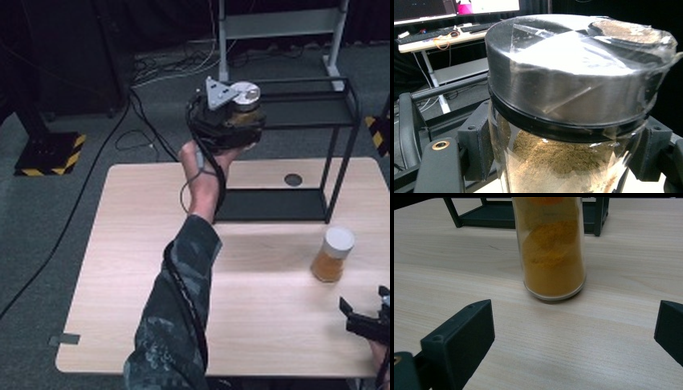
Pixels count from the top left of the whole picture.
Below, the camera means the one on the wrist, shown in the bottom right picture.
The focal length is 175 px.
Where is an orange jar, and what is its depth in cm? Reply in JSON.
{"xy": [552, 245], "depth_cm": 19.7}
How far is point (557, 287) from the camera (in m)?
0.23
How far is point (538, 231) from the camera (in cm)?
18.9
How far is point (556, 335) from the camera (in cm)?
19.9
